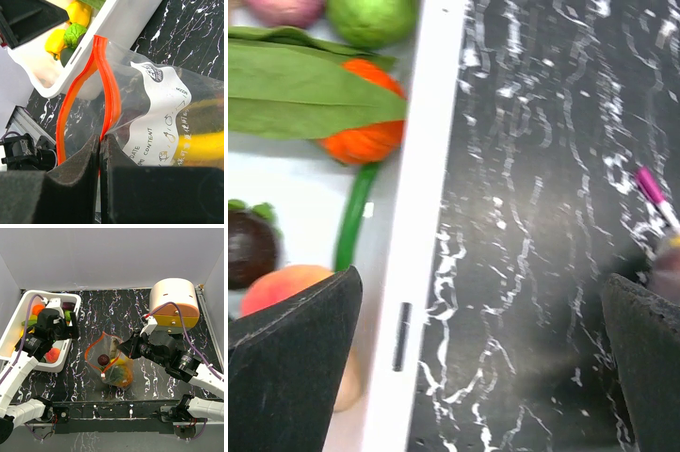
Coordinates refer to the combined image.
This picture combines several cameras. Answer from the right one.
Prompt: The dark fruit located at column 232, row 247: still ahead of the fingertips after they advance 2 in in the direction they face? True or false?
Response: true

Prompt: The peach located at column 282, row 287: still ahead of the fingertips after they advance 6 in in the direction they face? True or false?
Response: false

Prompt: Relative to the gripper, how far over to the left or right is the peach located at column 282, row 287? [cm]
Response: left by 13.9 cm

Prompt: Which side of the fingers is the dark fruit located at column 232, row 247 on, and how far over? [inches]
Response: left by 7.0 in

